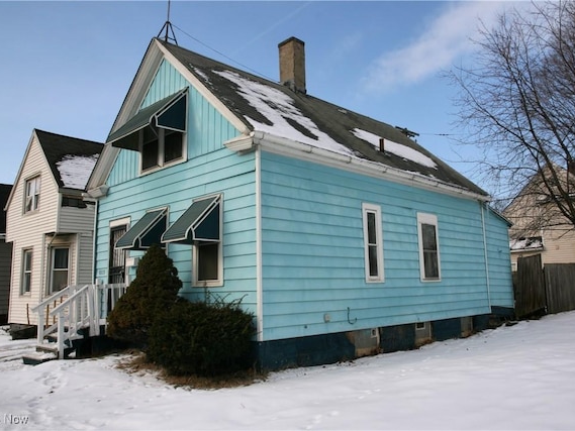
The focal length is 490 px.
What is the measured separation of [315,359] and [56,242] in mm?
12850

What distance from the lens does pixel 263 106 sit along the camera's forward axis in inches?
426

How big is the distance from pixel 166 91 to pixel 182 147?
165 cm

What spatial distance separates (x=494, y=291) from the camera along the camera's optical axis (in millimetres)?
15408

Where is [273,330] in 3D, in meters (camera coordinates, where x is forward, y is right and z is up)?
(8.47, -0.24, -1.99)

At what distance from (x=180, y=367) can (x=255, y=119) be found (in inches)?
181

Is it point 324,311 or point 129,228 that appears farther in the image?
point 129,228

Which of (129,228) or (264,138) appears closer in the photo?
(264,138)

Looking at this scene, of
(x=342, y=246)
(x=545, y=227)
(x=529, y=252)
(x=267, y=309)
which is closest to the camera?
(x=267, y=309)

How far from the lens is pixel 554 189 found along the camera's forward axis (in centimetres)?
1952

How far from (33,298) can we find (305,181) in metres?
13.4

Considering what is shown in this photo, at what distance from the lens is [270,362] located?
8342mm

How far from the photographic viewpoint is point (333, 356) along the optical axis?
377 inches

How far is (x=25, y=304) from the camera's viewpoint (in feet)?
60.7

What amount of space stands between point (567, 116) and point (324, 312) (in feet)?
39.8

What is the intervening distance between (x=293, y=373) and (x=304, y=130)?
16.4ft

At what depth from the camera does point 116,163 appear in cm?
1294

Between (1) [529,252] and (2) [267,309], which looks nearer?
(2) [267,309]

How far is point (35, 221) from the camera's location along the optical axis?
1889 centimetres

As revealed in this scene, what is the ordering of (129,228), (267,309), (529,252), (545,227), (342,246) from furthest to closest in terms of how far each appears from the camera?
(529,252) > (545,227) > (129,228) > (342,246) > (267,309)

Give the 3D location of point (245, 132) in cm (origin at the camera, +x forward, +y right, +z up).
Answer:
(868, -75, 147)

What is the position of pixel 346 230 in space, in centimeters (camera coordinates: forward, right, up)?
(1026, 123, -32)

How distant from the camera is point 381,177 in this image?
1141 centimetres
